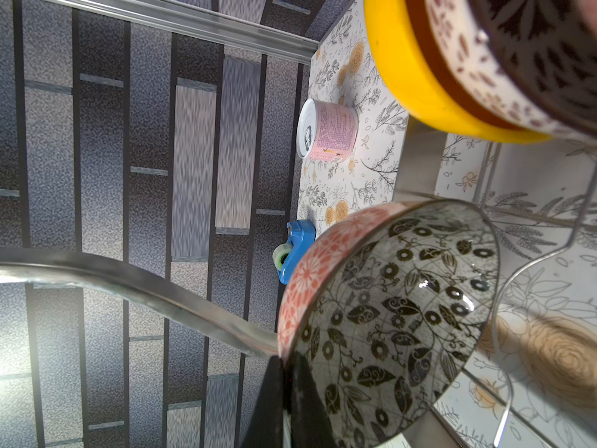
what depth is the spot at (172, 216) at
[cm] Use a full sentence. The camera sees the spot at (172, 216) at a depth of 54.0 cm.
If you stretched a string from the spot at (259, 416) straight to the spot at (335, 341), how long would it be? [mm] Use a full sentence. The spot at (259, 416) and the spot at (335, 341) are 92 mm apart.
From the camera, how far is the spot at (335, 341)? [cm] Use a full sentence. Looking through the camera, the spot at (335, 341) is about 15.1 cm away.
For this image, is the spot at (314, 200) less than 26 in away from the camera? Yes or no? yes
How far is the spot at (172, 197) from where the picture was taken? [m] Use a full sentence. The depth of the spot at (172, 197) is 0.535 m.
